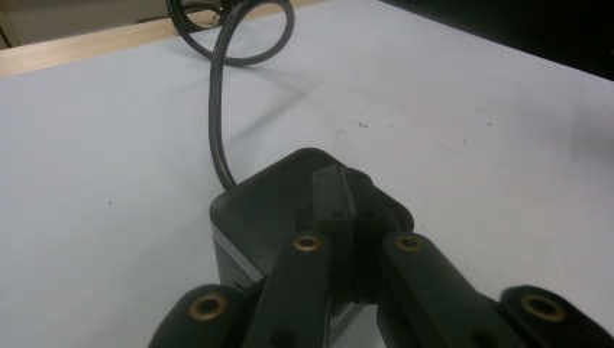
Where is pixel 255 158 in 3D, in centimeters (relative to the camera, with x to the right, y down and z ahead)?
(-3.5, -1.1, 21.6)

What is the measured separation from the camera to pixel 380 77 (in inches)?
12.75

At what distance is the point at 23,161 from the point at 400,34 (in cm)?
41.5

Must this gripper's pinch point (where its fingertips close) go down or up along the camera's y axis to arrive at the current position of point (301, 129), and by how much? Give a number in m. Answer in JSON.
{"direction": "up", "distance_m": 0.042}

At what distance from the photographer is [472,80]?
34.8cm

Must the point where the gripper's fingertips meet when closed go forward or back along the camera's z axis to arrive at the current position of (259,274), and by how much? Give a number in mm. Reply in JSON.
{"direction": "back", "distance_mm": 19}

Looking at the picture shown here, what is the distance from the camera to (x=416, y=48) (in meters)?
0.391

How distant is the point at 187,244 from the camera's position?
16.4 cm

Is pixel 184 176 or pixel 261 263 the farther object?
pixel 184 176

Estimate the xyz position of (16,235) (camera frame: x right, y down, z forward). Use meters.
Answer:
(-0.145, 0.030, 0.155)

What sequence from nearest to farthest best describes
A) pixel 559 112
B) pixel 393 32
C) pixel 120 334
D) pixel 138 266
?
pixel 120 334 < pixel 138 266 < pixel 559 112 < pixel 393 32

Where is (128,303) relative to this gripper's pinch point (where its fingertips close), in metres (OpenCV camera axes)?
(-0.090, 0.051, 0.026)

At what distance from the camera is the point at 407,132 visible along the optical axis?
0.261m

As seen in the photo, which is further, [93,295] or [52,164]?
[52,164]

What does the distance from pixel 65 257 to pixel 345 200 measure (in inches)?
5.77

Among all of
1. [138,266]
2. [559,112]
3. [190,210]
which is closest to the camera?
[138,266]

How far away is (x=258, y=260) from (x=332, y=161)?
0.176 feet

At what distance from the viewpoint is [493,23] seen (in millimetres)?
501

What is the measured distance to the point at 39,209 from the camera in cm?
16.7

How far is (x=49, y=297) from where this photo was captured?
13.8cm

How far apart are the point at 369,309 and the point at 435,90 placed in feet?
0.818

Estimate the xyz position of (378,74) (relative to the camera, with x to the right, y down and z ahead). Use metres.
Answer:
(0.075, -0.104, 0.328)

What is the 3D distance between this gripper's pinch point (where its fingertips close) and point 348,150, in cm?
12.6

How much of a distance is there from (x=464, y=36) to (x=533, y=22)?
133mm

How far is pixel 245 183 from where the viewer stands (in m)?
0.122

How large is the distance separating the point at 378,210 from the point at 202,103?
0.209 meters

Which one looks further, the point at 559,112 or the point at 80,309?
the point at 559,112
